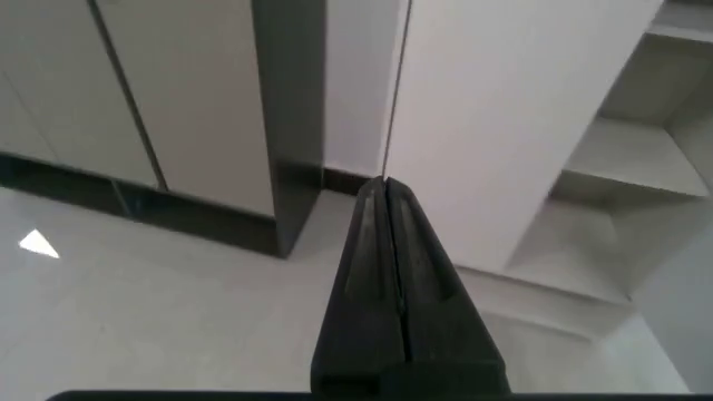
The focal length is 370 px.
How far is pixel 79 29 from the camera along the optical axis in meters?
0.518

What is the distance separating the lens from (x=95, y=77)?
57.2 centimetres

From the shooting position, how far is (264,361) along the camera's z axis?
0.642m

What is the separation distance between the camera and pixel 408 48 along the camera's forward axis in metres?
0.428

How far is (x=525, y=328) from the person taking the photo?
725 millimetres

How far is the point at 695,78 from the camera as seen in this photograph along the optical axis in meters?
0.598

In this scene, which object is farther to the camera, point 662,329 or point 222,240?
point 222,240

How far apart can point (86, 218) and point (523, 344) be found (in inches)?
38.61

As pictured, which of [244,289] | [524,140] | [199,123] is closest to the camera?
[524,140]

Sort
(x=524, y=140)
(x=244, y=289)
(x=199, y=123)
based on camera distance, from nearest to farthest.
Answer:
(x=524, y=140) < (x=199, y=123) < (x=244, y=289)

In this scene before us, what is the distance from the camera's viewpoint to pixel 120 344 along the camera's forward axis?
0.649 m

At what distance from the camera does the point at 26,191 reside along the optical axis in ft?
2.786

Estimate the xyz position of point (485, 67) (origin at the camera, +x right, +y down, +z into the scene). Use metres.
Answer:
(0.149, -0.160, 0.417)

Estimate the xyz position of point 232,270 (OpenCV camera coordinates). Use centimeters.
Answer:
(-26.0, 13.5, 76.4)

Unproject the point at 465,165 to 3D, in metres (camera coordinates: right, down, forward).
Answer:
(0.156, -0.058, 0.519)

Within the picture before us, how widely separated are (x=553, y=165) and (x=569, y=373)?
1.413 ft

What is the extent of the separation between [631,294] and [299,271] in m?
0.611

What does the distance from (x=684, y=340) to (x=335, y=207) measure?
67.0cm

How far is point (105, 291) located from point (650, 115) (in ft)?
3.555

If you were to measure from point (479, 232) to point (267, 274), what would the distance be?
43.2 centimetres

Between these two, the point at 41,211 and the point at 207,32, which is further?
the point at 41,211

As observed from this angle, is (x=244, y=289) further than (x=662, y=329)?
Yes

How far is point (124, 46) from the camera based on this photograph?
0.520 metres
